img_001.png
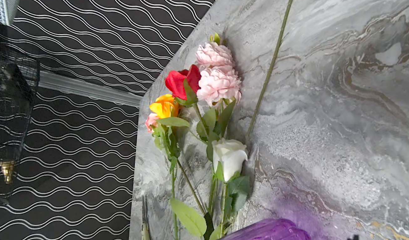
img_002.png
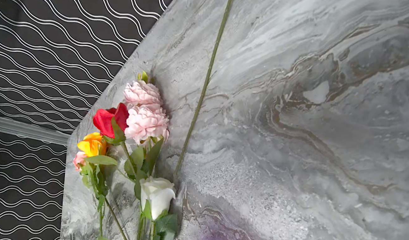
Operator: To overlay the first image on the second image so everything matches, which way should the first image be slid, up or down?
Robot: down
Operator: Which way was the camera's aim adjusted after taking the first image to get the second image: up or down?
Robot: up
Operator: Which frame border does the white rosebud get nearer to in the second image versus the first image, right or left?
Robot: left
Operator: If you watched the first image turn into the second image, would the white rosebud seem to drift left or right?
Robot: left
